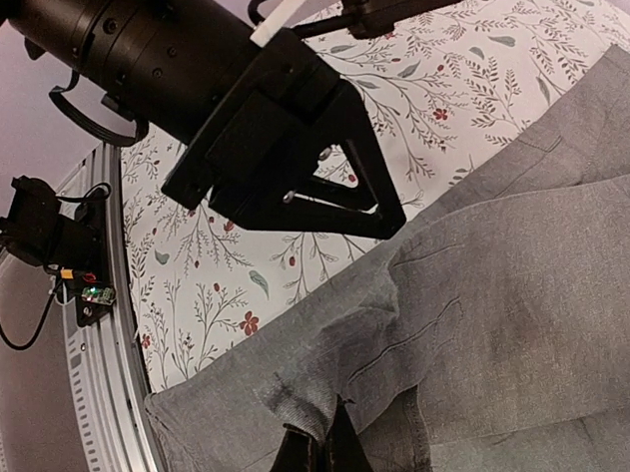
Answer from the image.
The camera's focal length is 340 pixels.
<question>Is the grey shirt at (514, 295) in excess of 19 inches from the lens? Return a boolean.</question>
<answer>False</answer>
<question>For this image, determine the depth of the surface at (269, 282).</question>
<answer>11.2 inches</answer>
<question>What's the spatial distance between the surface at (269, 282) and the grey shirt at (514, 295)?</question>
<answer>7.5 inches</answer>
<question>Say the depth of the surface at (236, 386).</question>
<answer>9.7 inches</answer>
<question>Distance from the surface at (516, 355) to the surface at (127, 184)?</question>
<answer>18.7 inches</answer>
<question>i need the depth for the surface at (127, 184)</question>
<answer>16.4 inches</answer>
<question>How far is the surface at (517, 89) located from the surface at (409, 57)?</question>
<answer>4.7 inches</answer>
